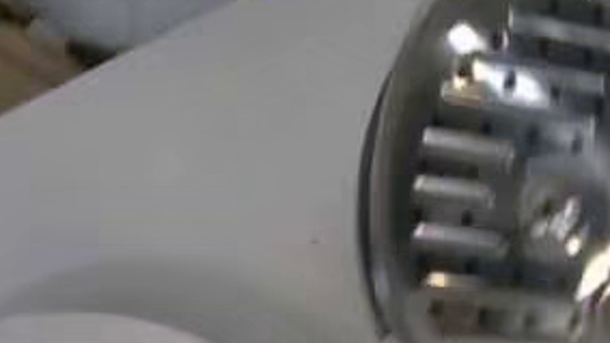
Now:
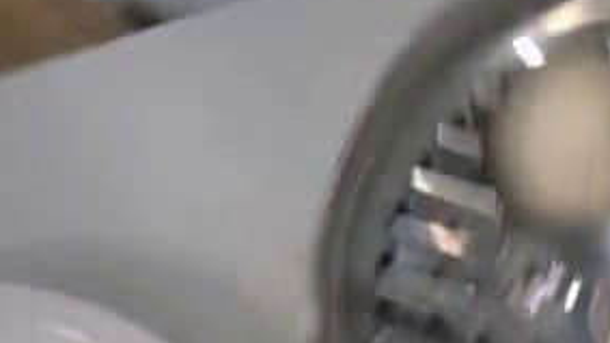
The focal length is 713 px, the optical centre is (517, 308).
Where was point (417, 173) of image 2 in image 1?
[428, 133]
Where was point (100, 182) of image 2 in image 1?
[114, 204]
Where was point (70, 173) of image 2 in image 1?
[84, 201]
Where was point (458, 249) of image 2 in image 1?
[480, 197]
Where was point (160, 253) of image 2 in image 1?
[184, 263]
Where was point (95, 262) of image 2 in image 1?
[124, 281]
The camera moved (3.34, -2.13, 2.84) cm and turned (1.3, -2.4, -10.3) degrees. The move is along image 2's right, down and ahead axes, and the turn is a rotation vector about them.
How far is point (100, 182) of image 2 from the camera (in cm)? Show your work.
In image 1: (114, 204)
Lens distortion: small
Without the rotation = (114, 204) rotated by (-1.3, 2.4, 10.3) degrees = (177, 157)
Disparity in x = 177 − 100 = 77 px
Pixels from centre = 177 − 517 = -340 px
Depth = (focal length × move right − pixels from centre × move ahead) / disparity = (713 × 3.34 − (-340) × 2.84) / 77 = (2381.42 − (-965.6)) / 77 = 3347.02 / 77 = 43.5 cm
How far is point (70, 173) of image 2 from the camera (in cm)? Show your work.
In image 1: (84, 201)
Lens distortion: too large to triangulate
Estimated depth ≈ 43.0 cm
